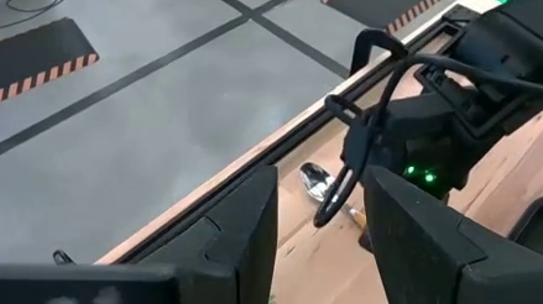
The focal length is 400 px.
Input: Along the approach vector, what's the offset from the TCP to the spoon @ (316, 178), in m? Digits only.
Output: 0.393
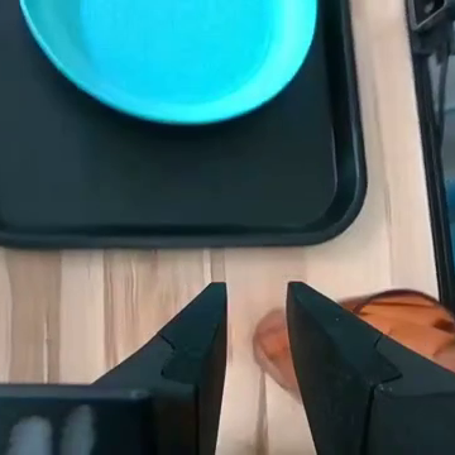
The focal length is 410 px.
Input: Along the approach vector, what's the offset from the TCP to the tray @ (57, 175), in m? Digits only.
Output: 0.232
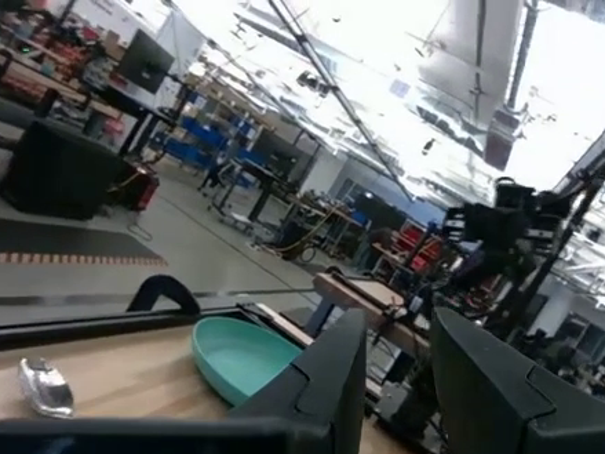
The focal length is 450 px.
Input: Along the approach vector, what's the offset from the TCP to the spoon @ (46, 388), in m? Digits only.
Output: 0.224
